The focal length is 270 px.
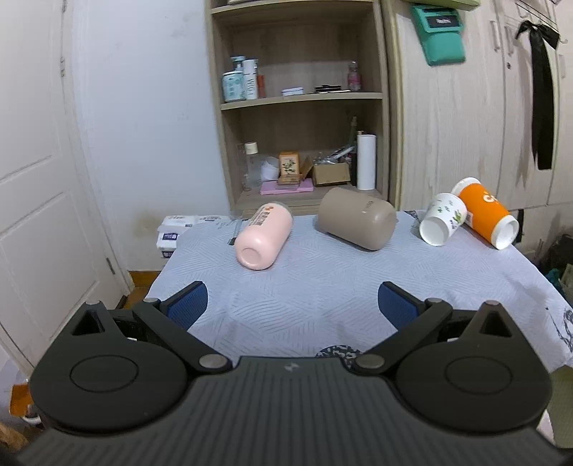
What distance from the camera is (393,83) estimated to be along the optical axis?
616 mm

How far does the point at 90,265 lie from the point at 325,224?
128.5 centimetres

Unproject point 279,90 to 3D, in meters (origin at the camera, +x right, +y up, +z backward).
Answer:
(-0.036, 0.485, -0.913)

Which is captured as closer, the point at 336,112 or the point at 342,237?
the point at 342,237

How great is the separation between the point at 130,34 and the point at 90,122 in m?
0.48

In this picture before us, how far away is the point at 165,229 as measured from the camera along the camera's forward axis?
3.126 feet

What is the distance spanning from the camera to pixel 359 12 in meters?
0.62

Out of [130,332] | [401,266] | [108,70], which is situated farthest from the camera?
[108,70]

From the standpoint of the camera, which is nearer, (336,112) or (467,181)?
(467,181)

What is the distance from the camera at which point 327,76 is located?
34.64 inches

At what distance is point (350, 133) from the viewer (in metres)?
0.96

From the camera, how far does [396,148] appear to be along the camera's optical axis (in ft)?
2.25

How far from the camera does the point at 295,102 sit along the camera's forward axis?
92.6 cm

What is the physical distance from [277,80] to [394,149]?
50.9 centimetres

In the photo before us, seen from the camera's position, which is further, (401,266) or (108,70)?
(108,70)

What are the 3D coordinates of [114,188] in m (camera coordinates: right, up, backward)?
(-0.904, 0.169, -1.156)

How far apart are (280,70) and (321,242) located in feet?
2.46

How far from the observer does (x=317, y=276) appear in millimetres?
347

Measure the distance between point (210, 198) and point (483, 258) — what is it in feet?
3.58

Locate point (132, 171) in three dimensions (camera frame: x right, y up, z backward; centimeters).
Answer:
(-76.4, 24.0, -112.3)

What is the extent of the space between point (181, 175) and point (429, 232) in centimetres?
106.5

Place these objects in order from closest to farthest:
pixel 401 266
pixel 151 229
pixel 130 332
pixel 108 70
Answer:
pixel 130 332, pixel 401 266, pixel 108 70, pixel 151 229

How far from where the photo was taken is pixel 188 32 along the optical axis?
0.85 m
